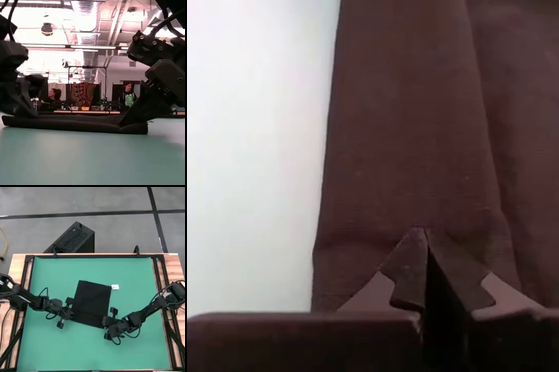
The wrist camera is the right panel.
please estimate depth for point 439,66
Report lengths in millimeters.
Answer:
Looks like 163 mm.
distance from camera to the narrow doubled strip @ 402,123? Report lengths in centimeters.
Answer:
Roughly 15.3 cm from the viewpoint.
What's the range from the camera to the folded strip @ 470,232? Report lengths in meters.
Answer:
0.132 m from the camera.
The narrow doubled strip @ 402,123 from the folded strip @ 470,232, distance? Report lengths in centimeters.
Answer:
5.8 cm
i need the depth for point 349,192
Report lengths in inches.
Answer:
It's about 5.5 in away.
